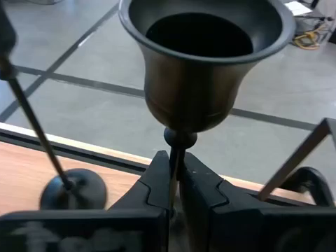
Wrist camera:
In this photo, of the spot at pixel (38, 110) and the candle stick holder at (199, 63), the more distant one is the spot at pixel (38, 110).
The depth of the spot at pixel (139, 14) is 8 cm.
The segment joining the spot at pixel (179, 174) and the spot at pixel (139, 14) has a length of 6 cm.
